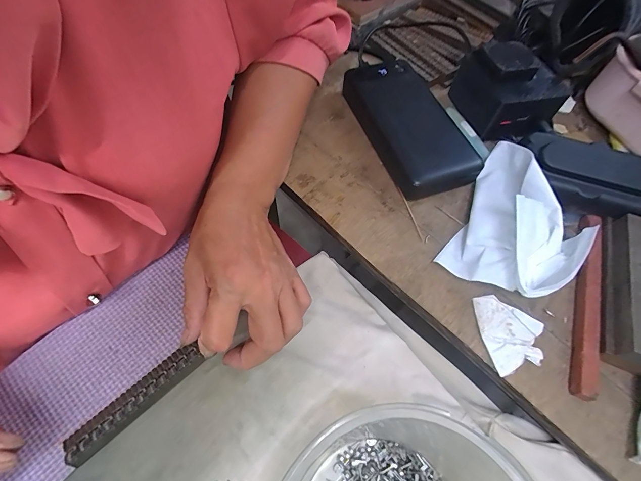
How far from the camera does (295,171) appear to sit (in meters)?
0.297

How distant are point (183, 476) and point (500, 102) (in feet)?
1.233

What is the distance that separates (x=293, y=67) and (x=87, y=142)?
0.173 m

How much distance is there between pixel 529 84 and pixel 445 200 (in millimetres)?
131

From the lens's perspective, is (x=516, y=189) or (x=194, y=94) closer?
(x=194, y=94)

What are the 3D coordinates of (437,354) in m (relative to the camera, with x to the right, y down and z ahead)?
(0.094, 0.092, 0.260)

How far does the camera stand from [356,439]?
225 mm

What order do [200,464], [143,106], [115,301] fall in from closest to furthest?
[143,106] → [200,464] → [115,301]

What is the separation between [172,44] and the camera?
0.165 metres

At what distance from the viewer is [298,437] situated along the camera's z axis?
21.9 cm

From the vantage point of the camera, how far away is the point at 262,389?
233 millimetres

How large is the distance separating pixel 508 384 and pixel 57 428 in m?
0.308

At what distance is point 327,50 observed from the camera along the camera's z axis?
0.287 m

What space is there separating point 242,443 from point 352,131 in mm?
281

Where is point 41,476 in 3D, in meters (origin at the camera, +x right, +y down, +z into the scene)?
(-0.179, 0.151, 0.208)

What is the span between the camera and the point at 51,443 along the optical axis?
215mm

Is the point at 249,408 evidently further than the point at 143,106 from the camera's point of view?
Yes

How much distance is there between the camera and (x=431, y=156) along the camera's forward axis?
27.7 centimetres

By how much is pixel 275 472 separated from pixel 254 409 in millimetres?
41

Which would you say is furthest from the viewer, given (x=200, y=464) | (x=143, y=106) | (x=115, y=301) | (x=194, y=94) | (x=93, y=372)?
(x=115, y=301)

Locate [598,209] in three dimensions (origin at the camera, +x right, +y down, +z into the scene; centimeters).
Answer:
(22.6, -2.5, 26.3)

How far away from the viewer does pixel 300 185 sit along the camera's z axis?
0.291m

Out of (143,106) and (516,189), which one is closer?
(143,106)
